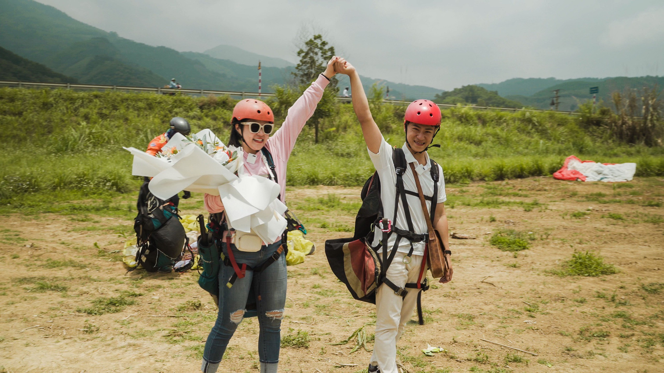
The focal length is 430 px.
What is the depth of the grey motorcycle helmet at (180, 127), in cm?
629.7
